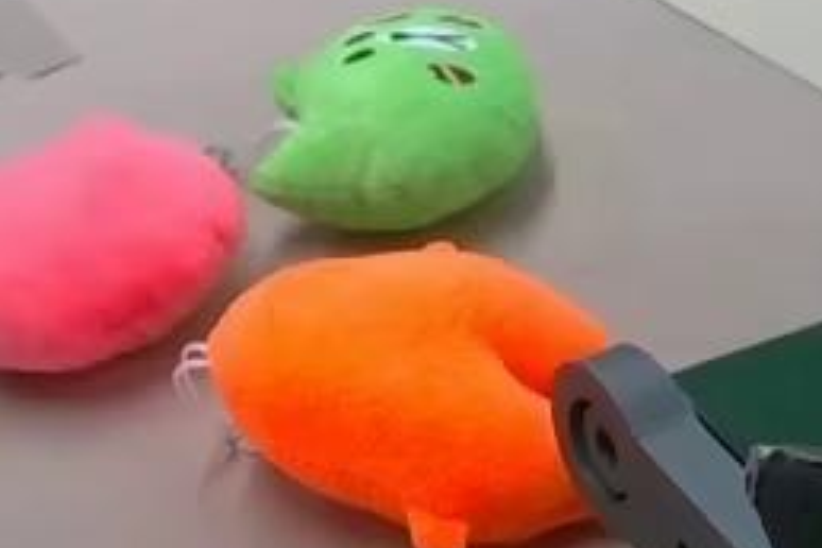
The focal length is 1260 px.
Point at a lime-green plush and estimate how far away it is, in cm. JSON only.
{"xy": [415, 109], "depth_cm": 40.0}
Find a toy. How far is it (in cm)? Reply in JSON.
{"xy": [387, 377], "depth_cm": 30.4}
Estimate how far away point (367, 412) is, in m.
0.303
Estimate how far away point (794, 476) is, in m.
0.098
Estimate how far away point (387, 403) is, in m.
0.302
